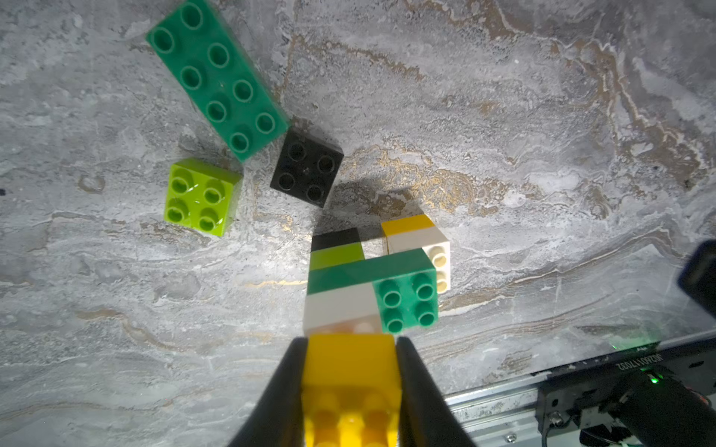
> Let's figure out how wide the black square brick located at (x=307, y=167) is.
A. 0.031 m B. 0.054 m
A. 0.031 m
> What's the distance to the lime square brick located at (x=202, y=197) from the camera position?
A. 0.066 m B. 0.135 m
B. 0.135 m
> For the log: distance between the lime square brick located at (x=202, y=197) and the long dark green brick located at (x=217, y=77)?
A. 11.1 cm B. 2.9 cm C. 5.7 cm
C. 5.7 cm
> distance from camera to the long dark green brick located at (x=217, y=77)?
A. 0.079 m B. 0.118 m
B. 0.118 m
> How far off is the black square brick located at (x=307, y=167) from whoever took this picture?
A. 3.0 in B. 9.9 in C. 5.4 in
C. 5.4 in
